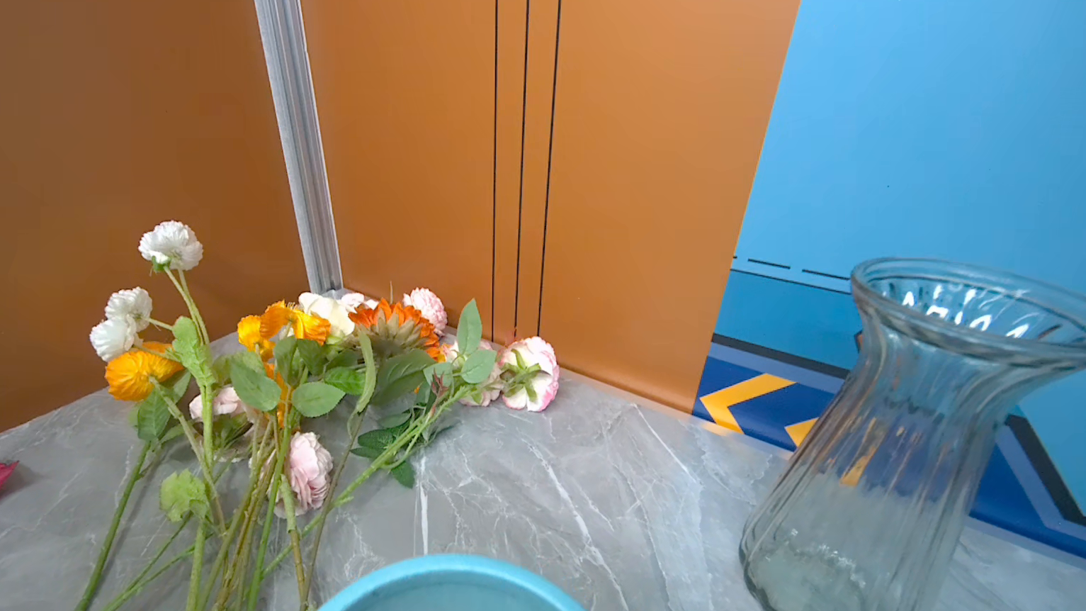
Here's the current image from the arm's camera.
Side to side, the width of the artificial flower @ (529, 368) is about 60 mm.
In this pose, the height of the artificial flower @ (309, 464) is 41 mm.
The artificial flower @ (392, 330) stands 93 mm high.
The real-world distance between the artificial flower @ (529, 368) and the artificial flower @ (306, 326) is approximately 236 mm.
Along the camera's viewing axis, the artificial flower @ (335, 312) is 522 mm out.
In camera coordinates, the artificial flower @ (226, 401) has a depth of 453 mm.
